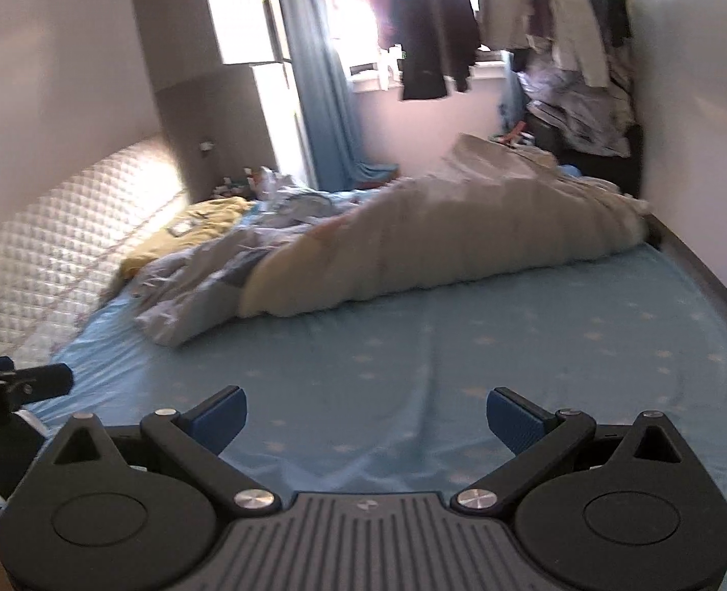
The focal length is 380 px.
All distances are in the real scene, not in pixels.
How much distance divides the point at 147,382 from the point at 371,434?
57.1cm

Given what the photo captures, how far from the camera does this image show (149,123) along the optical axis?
150.1 centimetres

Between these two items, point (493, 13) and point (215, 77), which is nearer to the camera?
point (493, 13)

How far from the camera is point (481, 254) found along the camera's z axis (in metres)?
0.797

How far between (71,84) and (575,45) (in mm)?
2248

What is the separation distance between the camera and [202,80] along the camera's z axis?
5.495 feet

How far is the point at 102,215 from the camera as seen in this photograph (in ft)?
3.922

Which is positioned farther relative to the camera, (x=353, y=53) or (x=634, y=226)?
(x=353, y=53)

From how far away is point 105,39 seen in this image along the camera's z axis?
43.93 inches

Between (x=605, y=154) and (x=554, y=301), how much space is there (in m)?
1.714

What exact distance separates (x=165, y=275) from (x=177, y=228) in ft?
1.452

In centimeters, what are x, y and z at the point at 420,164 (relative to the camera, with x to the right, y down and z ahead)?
(42.5, -97.4, 268.8)

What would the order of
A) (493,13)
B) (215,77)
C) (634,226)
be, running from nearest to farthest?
(634,226) → (493,13) → (215,77)

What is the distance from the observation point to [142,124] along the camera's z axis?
57.40 inches

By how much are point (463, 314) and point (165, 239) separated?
120.1 cm

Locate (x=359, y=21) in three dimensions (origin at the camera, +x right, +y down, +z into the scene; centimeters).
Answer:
(-2.3, -156.6, 175.8)

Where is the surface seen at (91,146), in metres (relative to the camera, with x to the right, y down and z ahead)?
(-1.144, -0.620, 1.193)

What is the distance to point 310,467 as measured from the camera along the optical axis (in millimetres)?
549

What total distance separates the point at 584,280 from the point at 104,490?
935 millimetres

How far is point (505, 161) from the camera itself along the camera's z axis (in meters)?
0.980

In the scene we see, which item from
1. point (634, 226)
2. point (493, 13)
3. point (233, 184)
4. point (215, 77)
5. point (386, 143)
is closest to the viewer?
point (634, 226)

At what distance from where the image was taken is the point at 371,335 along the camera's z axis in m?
0.793

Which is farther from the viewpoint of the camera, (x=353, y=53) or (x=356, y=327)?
(x=353, y=53)
